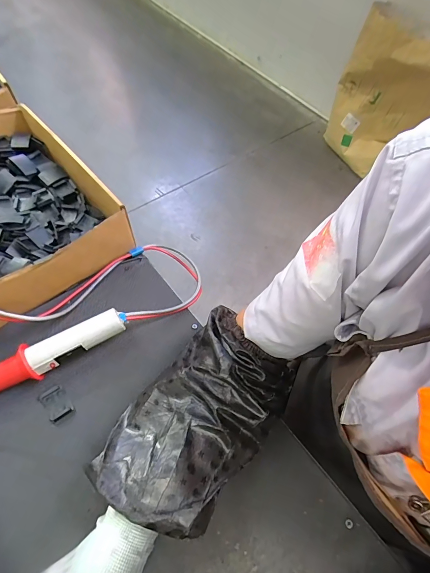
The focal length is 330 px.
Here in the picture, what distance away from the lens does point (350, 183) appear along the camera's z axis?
5.814 ft

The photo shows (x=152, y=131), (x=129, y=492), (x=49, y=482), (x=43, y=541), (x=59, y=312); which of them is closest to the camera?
(x=129, y=492)

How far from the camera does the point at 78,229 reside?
48.2cm

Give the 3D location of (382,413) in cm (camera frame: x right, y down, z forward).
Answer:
(12.4, 9.4, 22.8)

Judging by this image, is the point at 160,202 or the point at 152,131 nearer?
the point at 160,202

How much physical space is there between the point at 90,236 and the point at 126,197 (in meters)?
1.290

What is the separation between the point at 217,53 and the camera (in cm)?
231.5

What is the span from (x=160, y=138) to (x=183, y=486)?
180.6 cm

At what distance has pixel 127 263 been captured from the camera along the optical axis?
1.582 feet

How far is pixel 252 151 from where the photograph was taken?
1774 millimetres

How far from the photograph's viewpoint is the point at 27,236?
48.3cm

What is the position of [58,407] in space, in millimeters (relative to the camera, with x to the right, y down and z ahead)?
(-173, 136, 370)

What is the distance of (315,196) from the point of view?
1749 millimetres

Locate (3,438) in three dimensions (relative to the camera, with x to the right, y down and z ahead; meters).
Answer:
(-0.222, 0.163, 0.354)

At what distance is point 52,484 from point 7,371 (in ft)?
0.419

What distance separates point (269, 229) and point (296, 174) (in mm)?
467

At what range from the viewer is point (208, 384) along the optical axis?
1.057 feet

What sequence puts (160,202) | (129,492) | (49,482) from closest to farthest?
(129,492) → (49,482) → (160,202)

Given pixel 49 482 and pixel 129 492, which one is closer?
pixel 129 492

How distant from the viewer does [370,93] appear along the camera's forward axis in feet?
4.937

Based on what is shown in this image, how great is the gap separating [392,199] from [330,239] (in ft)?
0.183

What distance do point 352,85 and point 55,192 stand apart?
1609mm
